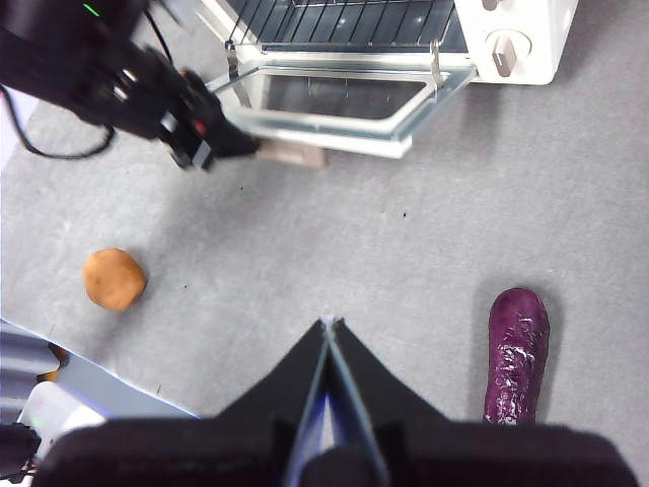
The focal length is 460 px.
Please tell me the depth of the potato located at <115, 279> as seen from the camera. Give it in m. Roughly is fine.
Maybe 0.54 metres.
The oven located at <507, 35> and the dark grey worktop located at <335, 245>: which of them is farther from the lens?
The dark grey worktop is the more distant one.
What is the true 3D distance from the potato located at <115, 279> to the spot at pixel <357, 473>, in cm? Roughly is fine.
It comes to 54 centimetres.
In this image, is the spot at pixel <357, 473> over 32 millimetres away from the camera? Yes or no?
yes
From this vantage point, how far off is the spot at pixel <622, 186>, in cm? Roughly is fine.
It's roughly 38 centimetres from the lens.
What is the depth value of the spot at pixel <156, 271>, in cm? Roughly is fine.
The spot at pixel <156, 271> sits about 58 centimetres away.
